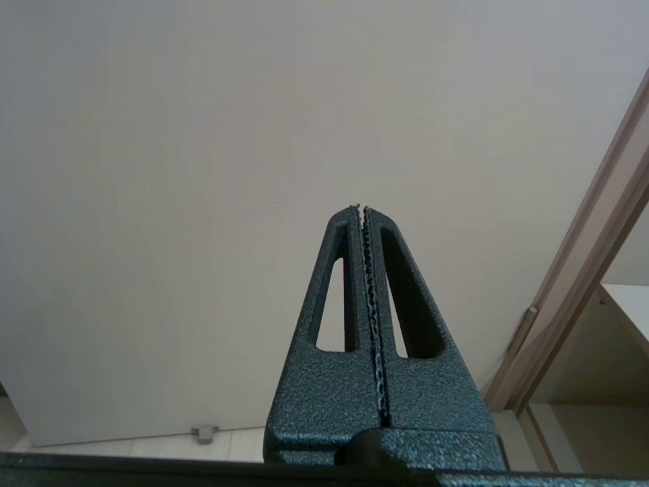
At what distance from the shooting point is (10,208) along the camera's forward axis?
494mm

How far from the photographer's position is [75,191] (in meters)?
0.49

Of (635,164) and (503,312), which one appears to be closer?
(635,164)

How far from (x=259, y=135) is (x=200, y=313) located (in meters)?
0.30

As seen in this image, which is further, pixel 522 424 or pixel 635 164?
pixel 522 424

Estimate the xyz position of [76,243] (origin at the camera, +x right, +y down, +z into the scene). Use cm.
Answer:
(-31.3, 0.0, 53.6)

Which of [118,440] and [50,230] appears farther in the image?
[118,440]

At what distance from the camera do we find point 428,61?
0.46m

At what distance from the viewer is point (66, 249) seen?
53.9 centimetres

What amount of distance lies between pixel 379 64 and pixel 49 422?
2.653 ft

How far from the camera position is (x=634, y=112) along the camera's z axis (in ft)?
1.75

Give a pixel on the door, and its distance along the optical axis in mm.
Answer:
[188, 168], 496 mm

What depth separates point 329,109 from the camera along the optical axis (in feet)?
1.56

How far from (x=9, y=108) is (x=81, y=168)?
85mm

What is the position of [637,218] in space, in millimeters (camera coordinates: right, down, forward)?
(450, -36, 623)

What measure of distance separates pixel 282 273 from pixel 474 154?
0.993 ft

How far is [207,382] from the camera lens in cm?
76.3

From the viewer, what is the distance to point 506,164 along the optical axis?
556mm
